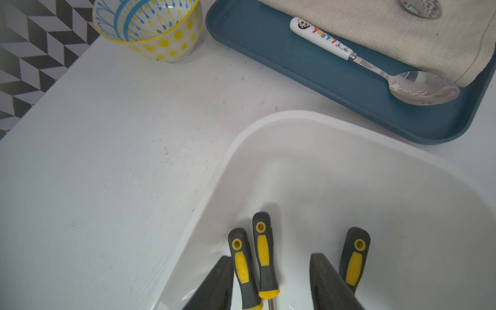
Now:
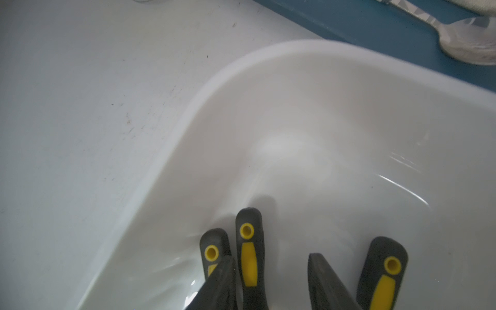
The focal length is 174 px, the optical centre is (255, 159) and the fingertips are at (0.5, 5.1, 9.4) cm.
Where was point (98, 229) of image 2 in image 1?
[147, 234]
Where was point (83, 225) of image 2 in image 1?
[136, 232]
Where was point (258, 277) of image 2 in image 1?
[270, 259]
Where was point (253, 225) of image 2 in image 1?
[264, 223]
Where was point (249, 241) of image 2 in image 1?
[262, 234]
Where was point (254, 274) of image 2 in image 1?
[266, 257]
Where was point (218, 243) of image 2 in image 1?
[241, 237]
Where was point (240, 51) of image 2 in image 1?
[248, 97]
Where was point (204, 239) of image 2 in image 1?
[231, 235]
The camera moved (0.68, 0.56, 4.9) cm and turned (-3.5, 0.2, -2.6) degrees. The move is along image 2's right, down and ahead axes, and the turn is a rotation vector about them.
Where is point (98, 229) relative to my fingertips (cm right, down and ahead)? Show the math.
Same point in image 1: (147, 234)
Lens distortion: small
Without the rotation = (147, 234) rotated by (3.5, -0.2, 2.6) degrees = (146, 217)
Disparity in x = 146 - 98 = 48 px
Pixels from centre = 146 - 255 = -109 px
Depth = (focal length * move right - pixels from centre * move ahead) / disparity = (174 * 0.68 - (-109) * 4.9) / 48 = (118.32 - (-534.1)) / 48 = 652.42 / 48 = 13.6 cm
Right of the camera ≈ -12.4 cm
Down from the camera ≈ 5.1 cm
From the fingertips = (right, down, depth) - fingertips = (-12.4, 5.1, 13.6) - (0.5, 5.1, 9.4) = (-12.9, 0.0, 4.2) cm
Between the fingers? no
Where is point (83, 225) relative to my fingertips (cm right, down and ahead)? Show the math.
Same point in image 1: (136, 232)
Lens distortion: small
Without the rotation = (136, 232) rotated by (3.5, -0.2, 2.6) degrees = (135, 215)
Disparity in x = 135 - 83 = 52 px
Pixels from centre = 135 - 255 = -120 px
Depth = (focal length * move right - pixels from centre * move ahead) / disparity = (174 * 0.68 - (-120) * 4.9) / 52 = (118.32 - (-588)) / 52 = 706.32 / 52 = 13.6 cm
Right of the camera ≈ -13.6 cm
Down from the camera ≈ 4.8 cm
From the fingertips = (right, down, depth) - fingertips = (-13.6, 4.8, 13.6) - (0.5, 5.1, 9.4) = (-14.1, -0.3, 4.2) cm
Between the fingers? no
